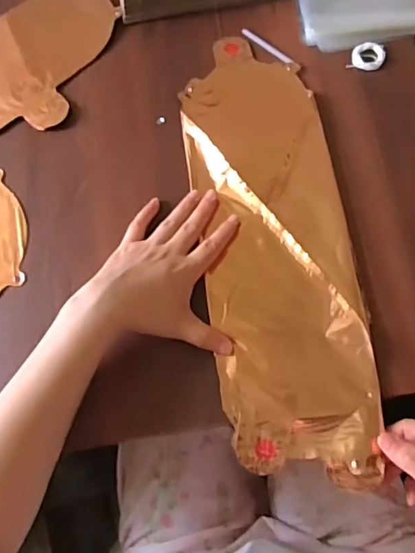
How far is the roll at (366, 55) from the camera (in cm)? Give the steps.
Endpoints: (351, 56), (386, 56)
Actual size ≈ 3.7 cm
Apparent size = 386 - 351 = 35 px
Focal length ≈ 500 px
Distance = focal length × actual size / apparent size = 500 × 3.7 / 35 = 52.9 cm
